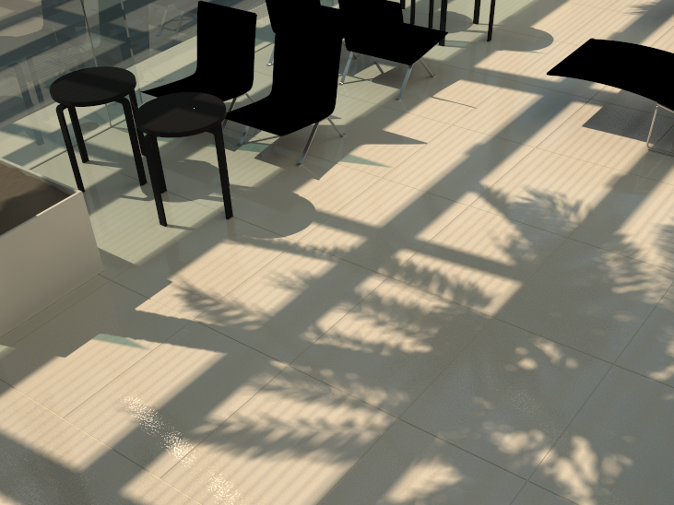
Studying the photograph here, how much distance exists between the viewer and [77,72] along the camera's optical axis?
6.93 m

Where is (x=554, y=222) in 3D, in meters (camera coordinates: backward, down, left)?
(-6.26, -0.21, -1.64)

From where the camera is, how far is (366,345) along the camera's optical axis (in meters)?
5.14

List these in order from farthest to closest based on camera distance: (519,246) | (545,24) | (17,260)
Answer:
(545,24) → (519,246) → (17,260)

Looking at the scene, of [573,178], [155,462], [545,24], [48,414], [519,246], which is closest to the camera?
[155,462]

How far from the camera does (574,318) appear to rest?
5300 millimetres

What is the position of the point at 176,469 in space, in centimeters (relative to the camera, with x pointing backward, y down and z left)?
(-429, 119, 89)

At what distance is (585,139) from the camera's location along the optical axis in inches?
289

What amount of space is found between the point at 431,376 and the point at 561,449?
90 cm

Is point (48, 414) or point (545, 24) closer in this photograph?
point (48, 414)

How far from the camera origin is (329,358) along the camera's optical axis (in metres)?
5.03

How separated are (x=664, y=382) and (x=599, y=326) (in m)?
0.60

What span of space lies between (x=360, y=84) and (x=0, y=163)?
12.4 feet

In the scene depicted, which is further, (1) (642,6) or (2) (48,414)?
(1) (642,6)

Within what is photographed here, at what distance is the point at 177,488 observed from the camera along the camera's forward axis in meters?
4.18

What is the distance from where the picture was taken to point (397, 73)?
8659 millimetres

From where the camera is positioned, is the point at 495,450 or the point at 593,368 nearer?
the point at 495,450

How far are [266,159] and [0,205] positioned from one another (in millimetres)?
2439

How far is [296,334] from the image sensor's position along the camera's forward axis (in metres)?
5.25

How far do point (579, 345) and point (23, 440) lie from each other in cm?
343

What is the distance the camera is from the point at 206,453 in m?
4.39

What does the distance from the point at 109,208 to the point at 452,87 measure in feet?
11.9

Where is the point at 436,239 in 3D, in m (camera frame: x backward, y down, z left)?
(-6.13, -0.09, -0.74)
